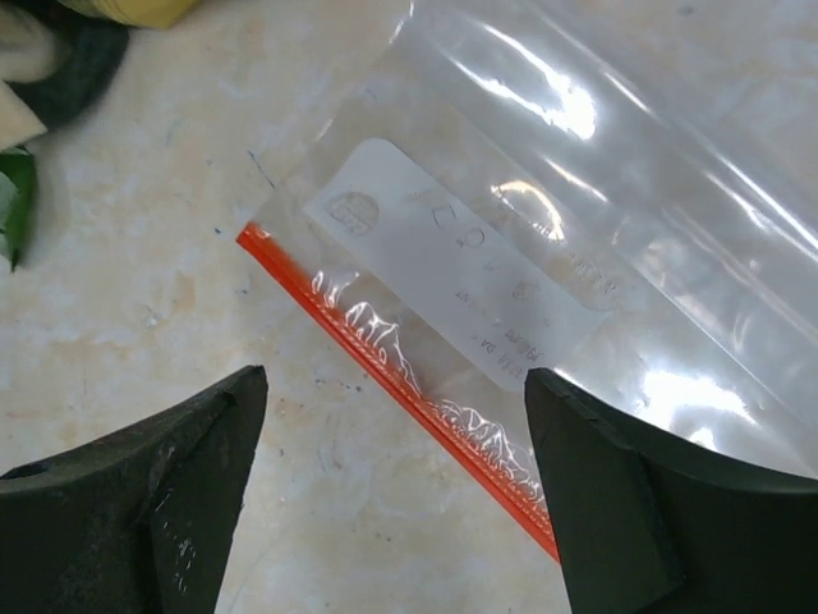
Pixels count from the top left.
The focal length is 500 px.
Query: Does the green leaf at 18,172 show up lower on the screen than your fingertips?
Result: No.
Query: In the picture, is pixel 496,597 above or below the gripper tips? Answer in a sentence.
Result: In the picture, pixel 496,597 is below the gripper tips.
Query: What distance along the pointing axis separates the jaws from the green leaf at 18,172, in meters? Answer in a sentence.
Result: The gripper's remaining advance to be level with the green leaf at 18,172 is 0.147 meters.
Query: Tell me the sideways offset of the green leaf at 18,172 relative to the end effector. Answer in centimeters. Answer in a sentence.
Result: The sideways correction needed to align the end effector with the green leaf at 18,172 is 20.5 centimeters to the left.
